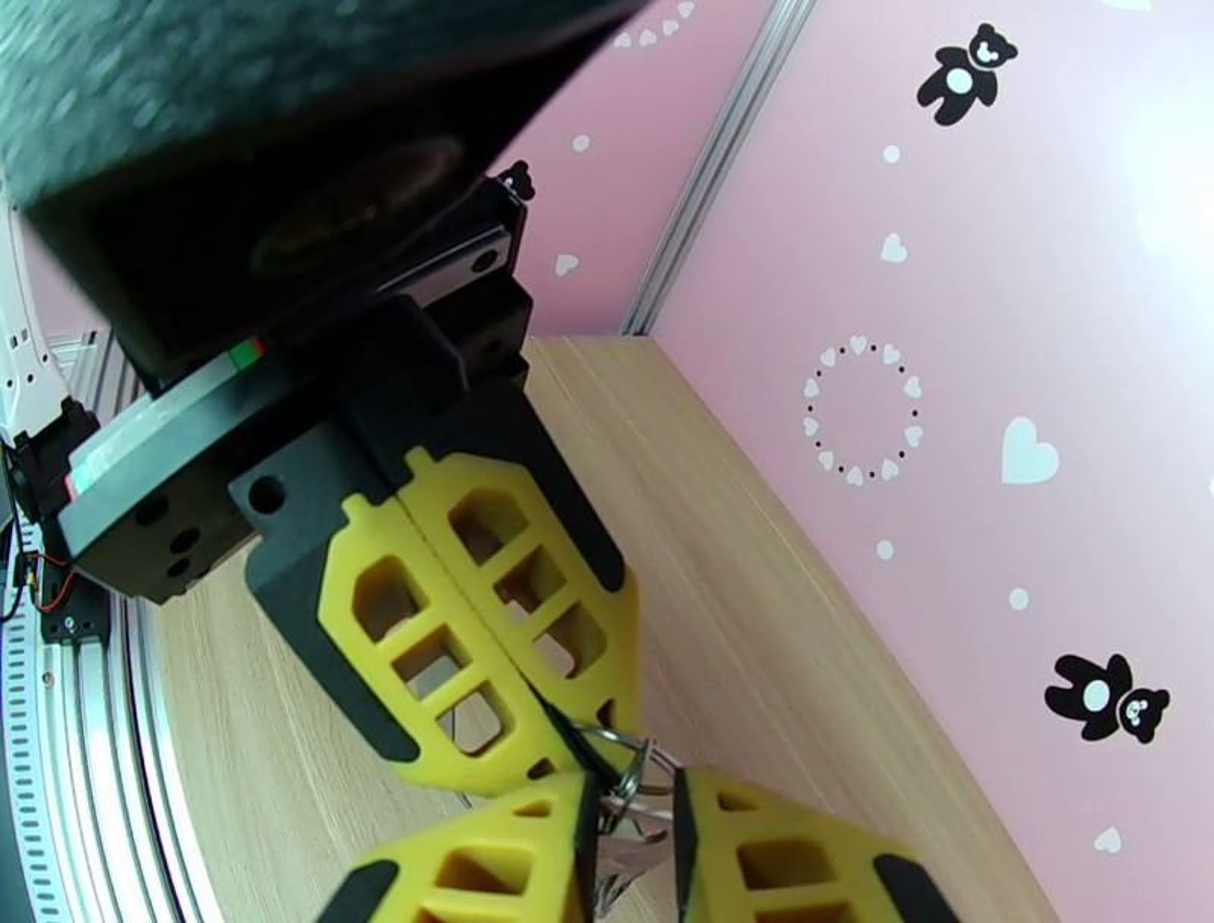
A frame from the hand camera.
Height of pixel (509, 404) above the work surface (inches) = 15.1
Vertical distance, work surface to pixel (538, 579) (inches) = 14.3
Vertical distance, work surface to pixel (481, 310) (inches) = 14.9
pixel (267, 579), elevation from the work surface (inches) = 14.4
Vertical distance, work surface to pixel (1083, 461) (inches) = 12.2
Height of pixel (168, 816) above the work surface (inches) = 0.0
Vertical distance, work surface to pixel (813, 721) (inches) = 0.0
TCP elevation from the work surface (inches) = 14.0
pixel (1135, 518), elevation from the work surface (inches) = 12.5
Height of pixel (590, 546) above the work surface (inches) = 14.6
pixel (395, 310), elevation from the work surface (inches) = 15.3
